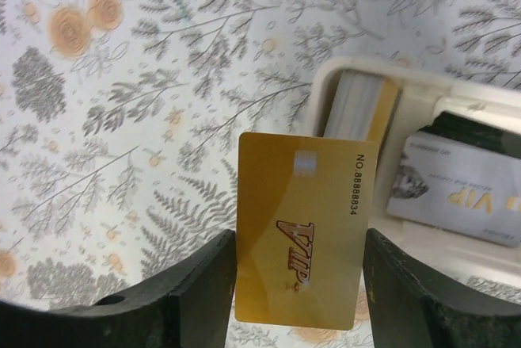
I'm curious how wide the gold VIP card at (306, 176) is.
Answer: 0.050 meters.
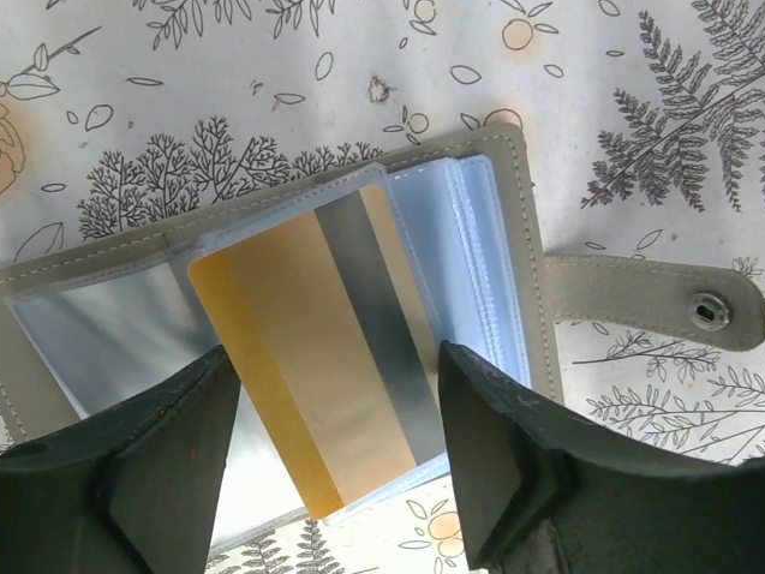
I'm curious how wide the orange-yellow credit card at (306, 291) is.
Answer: 0.052 meters.
